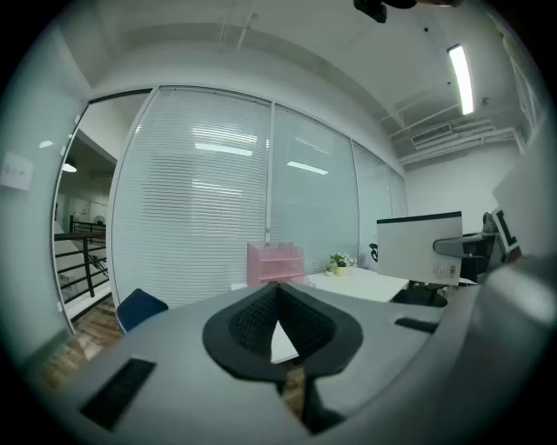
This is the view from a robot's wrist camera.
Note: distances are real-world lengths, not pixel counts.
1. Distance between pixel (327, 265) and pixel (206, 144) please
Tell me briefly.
My estimate is 141.6 cm.
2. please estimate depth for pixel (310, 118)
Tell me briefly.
That's 123.3 cm.
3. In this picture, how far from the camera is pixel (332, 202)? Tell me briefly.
122.5 cm, roughly.
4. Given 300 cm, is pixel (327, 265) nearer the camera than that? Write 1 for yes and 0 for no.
1
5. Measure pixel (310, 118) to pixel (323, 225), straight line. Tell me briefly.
Around 119.6 cm.
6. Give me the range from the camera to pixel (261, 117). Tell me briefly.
Roughly 100.0 cm from the viewpoint.
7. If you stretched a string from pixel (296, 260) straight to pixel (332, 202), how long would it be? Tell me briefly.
approx 82.0 cm
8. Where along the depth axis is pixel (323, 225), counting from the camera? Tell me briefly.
Somewhere near 115.1 cm.
